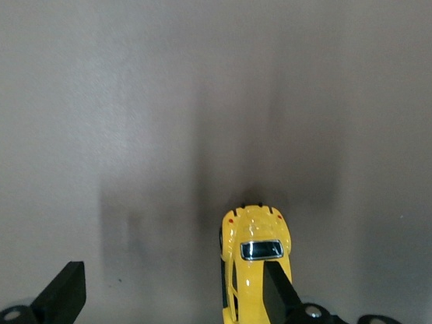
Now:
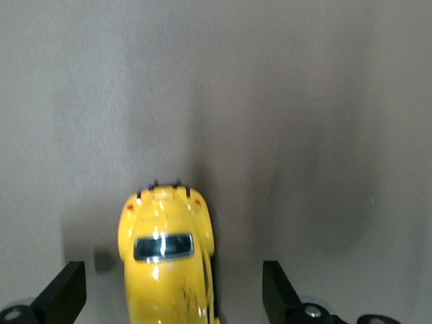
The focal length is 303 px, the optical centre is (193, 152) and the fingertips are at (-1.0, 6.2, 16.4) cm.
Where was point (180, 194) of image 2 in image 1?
[266, 211]
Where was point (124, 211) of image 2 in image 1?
[225, 222]
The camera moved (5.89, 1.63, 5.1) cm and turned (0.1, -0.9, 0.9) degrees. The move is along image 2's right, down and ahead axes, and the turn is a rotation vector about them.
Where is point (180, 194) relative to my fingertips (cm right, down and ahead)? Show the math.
Same point in image 1: (266, 211)
Lens distortion: small
Without the rotation = (266, 211) rotated by (-0.1, 0.9, -0.9) degrees = (272, 211)
Disparity in x = 272 - 180 = 92 px
Pixels from centre = 272 - 193 = 79 px
Depth = (focal length × move right - pixels from centre × move ahead) / disparity = (303 × 5.89 - 79 × 5.1) / 92 = (1784.67 - 402.9) / 92 = 1381.77 / 92 = 15.0 cm
Right of the camera = (x - centre x) × depth / focal length = (180 - 193) × 15.0 / 303 = -0.6 cm
Down from the camera = (y - centre y) × depth / focal length = (194 - 152) × 15.0 / 303 = 2.1 cm
Offset = (right, down, depth) - fingertips = (-0.6, 2.1, 15.0) - (-1.0, 6.2, 16.4) = (0.4, -4.1, -1.4) cm
If I closed now, would that point be between the fingertips? no
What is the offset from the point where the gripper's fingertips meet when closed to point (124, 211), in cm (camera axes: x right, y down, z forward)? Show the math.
Same point in image 1: (225, 222)
Lens distortion: small
Without the rotation = (225, 222) rotated by (-0.1, 0.9, -0.9) degrees = (231, 222)
Disparity in x = 231 - 124 = 107 px
Pixels from centre = 231 - 193 = 38 px
Depth = (focal length × move right - pixels from centre × move ahead) / disparity = (303 × 5.89 - 38 × 5.1) / 107 = (1784.67 - 193.8) / 107 = 1590.87 / 107 = 14.9 cm
Right of the camera = (x - centre x) × depth / focal length = (124 - 193) × 14.9 / 303 = -3.4 cm
Down from the camera = (y - centre y) × depth / focal length = (211 - 152) × 14.9 / 303 = 2.9 cm
Offset = (right, down, depth) - fingertips = (-3.4, 2.9, 14.9) - (-1.0, 6.2, 16.4) = (-2.4, -3.3, -1.5) cm
If I closed now, would that point be between the fingertips? no
